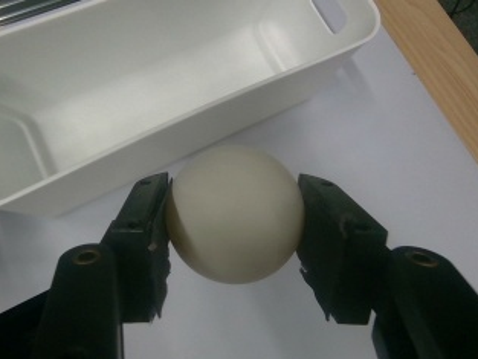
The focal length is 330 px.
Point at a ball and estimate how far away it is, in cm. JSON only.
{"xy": [234, 202], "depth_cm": 8.9}
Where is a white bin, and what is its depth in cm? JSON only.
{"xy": [100, 89], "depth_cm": 28.8}
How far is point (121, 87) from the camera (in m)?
0.29
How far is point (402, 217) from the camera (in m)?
0.29
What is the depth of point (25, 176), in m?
0.25
